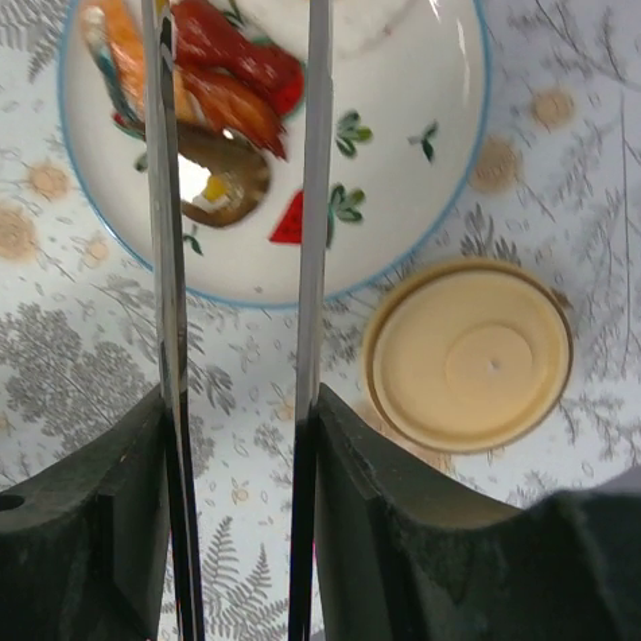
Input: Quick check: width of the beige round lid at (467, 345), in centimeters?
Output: My estimate is 11.0 centimeters.
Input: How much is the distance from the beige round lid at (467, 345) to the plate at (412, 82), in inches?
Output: 5.5 inches or so.
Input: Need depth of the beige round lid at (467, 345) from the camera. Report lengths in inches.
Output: Depth: 12.5 inches.
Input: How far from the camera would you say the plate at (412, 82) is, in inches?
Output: Approximately 11.1 inches.
